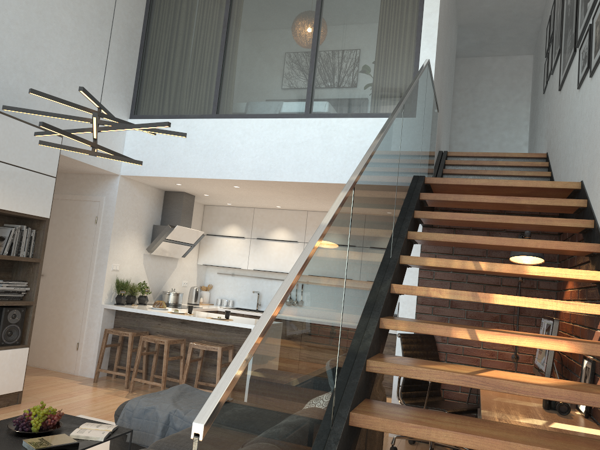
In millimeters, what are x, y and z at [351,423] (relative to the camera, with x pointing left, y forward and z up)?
(-199, 2014, -771)

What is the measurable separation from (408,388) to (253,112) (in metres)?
3.35

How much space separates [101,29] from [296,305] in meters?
5.45

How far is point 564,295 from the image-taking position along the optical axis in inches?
165

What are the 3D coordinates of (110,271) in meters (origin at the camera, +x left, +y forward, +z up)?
(2.27, 6.22, -0.56)

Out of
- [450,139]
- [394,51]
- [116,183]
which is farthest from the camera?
[450,139]

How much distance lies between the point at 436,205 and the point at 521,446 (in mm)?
2390

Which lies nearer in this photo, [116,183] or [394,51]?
[394,51]

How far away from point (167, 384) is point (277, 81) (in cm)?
365

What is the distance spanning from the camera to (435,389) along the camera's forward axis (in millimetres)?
4682

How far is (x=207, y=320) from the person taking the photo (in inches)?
222

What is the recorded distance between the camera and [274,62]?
231 inches

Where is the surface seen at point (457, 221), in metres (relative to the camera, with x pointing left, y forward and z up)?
(-1.07, 3.52, 0.02)

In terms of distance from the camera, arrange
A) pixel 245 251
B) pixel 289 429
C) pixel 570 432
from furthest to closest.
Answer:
1. pixel 245 251
2. pixel 570 432
3. pixel 289 429

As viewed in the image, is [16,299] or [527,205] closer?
[527,205]

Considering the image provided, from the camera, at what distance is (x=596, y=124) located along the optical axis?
11.1 ft

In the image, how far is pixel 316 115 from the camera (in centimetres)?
558

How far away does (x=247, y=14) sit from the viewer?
6065mm

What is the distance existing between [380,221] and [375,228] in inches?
4.7

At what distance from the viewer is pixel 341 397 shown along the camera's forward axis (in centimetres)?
206

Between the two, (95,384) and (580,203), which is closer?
(580,203)

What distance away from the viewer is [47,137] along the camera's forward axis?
4765 mm

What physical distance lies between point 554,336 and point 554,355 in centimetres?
131
